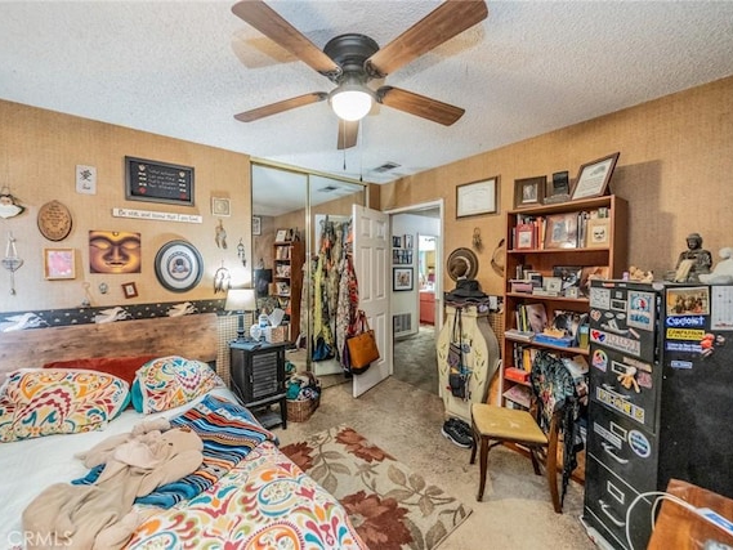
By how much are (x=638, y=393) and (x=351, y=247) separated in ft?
8.30

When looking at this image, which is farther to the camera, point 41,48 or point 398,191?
point 398,191

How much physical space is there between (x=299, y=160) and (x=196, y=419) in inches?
96.8

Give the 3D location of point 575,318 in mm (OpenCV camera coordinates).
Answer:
(1568, 331, 2362)

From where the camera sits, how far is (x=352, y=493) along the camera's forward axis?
73.9 inches

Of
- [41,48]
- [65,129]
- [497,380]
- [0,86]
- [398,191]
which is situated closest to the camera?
[41,48]

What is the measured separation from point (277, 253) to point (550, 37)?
284cm

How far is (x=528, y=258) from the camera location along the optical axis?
2.69 m

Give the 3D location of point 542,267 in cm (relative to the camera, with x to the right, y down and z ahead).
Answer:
(148, -6, 263)

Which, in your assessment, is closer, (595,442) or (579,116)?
(595,442)

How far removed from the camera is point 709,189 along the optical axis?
1.90 metres

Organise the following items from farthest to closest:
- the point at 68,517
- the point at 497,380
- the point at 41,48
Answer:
the point at 497,380 → the point at 41,48 → the point at 68,517

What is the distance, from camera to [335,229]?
11.7 feet

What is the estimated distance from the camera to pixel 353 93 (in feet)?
4.53

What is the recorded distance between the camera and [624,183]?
2.22m

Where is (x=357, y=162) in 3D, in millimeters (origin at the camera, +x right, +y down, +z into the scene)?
(-103, -1184, 3241)

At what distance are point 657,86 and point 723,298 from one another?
143 centimetres

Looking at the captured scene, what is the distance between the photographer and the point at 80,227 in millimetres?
2151

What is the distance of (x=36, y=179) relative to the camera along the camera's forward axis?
78.5 inches

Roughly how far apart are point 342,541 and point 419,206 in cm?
320

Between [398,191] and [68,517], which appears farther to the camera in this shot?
[398,191]

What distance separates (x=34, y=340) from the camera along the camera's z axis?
195 centimetres

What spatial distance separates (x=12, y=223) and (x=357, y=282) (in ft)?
8.59
